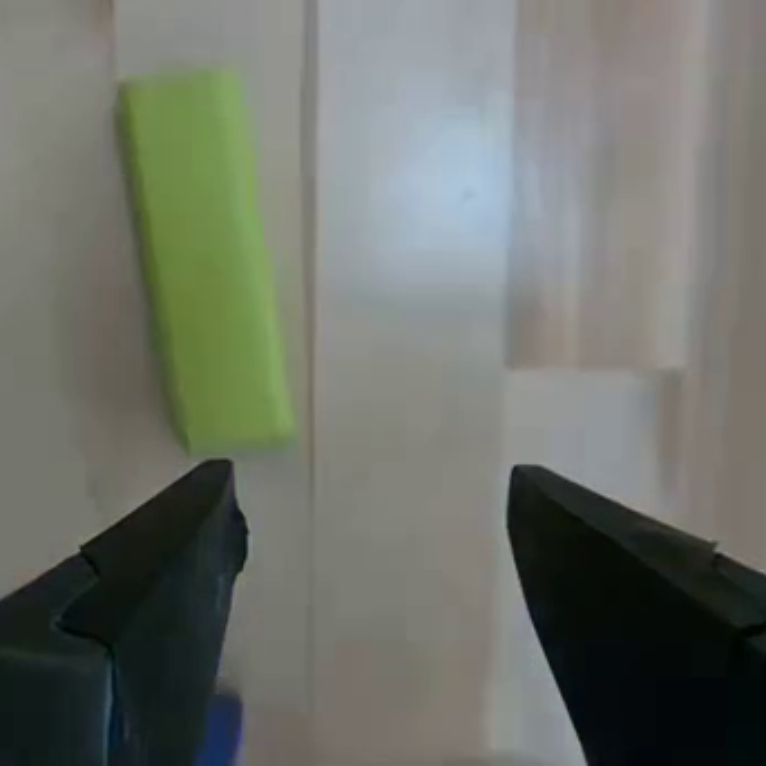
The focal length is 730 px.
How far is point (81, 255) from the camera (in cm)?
16.2
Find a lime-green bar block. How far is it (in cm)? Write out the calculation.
Pixel: (182, 108)
Edges: (178, 75), (237, 445)
Span in pixels = √((237 - 178)² + (445 - 75)²) = 375 px
Physical span ≈ 7.7 cm
Distance = focal length · physical span / span in pixels = 730 · 7.7 / 375 = 15.0 cm
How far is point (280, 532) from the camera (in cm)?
17.1
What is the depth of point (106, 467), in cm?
16.7
